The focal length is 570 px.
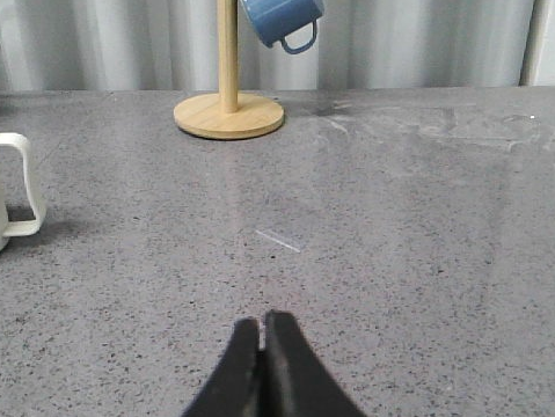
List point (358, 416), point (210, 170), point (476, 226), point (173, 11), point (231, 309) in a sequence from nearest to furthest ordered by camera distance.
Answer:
point (358, 416) → point (231, 309) → point (476, 226) → point (210, 170) → point (173, 11)

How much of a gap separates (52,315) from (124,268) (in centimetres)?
6.1

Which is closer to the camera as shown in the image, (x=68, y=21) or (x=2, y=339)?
(x=2, y=339)

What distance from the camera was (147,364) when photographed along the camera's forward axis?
31.2cm

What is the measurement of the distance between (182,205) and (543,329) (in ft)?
0.926

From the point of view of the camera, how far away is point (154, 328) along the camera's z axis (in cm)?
33.9

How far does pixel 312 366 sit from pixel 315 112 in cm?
61.9

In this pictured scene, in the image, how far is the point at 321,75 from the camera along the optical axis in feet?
2.606

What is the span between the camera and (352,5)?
0.764 m

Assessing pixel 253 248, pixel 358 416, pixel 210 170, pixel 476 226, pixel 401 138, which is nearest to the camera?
pixel 358 416

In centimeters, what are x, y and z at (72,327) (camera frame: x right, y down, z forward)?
(-12.3, 7.1, 34.0)

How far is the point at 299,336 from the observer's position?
0.330 feet

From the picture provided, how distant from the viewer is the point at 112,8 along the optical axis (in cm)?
73.3

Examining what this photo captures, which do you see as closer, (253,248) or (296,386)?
(296,386)

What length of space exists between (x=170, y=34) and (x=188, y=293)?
502mm

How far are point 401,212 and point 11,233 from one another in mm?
300

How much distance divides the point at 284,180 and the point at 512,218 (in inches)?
7.58

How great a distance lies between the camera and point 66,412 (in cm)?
28.3

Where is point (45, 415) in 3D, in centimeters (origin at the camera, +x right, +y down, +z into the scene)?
(-11.5, 10.2, 28.2)

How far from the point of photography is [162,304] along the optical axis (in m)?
0.359

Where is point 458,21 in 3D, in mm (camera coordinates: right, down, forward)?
(241, -250, 775)

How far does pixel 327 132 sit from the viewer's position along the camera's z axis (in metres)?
0.631

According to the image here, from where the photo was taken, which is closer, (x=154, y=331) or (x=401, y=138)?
(x=154, y=331)
